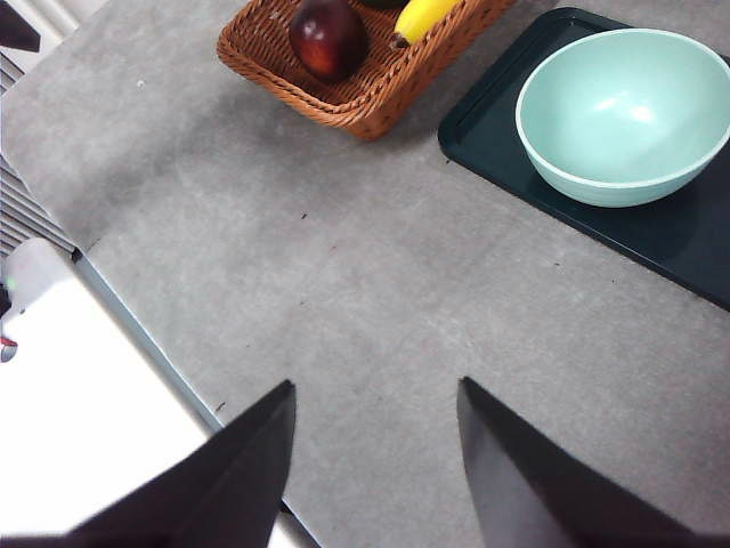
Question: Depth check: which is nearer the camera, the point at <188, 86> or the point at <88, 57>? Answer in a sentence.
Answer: The point at <188, 86> is the nearer one.

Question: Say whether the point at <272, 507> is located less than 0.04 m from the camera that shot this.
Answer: No

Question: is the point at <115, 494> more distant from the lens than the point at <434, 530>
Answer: Yes

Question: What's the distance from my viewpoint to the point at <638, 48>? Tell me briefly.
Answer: Estimated at 0.337 m.

